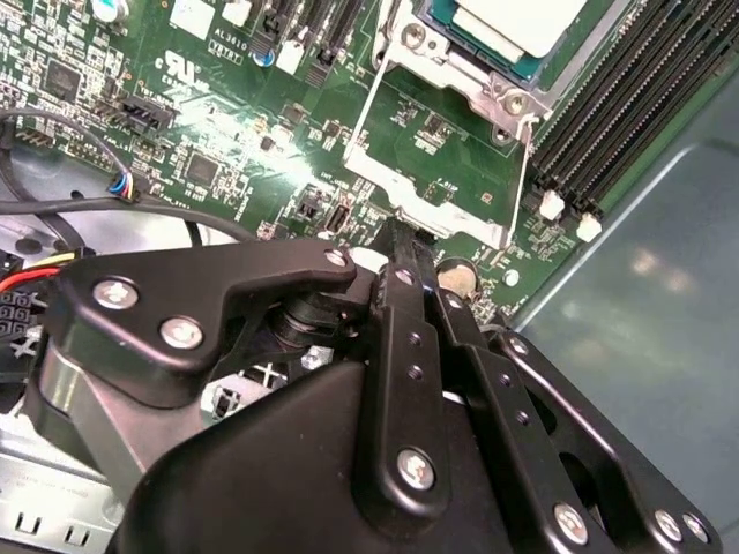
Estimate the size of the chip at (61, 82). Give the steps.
Physical span ≈ 1.2 cm
Edges: (57, 97), (67, 67)
Span in the image = √((67 - 57)² + (97 - 67)²) = 32 px
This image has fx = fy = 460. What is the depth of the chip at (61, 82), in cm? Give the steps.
Depth = focal length × physical span / span in the image = 460 × 1.2 / 32 = 17.2 cm
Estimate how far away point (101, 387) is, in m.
0.066
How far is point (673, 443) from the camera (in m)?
0.136
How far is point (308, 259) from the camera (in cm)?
10.7
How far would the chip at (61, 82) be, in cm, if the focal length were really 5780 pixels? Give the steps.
Depth = focal length × physical span / span in the image = 5780 × 1.2 / 32 = 216.8 cm
